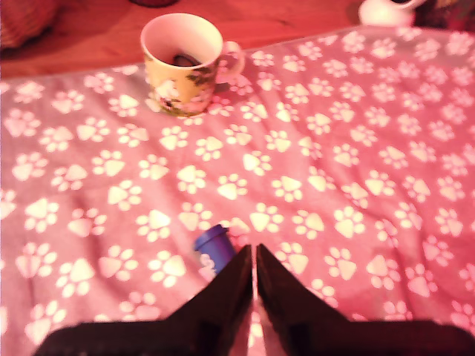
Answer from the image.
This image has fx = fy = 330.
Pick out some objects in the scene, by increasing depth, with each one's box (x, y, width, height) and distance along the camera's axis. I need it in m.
1. floral mug: [140, 13, 105, 103]; 0.352 m
2. wicker basket: [0, 0, 62, 50]; 0.372 m
3. dark round object: [173, 53, 27, 14]; 0.400 m
4. white ceramic cup: [358, 0, 69, 27]; 0.498 m

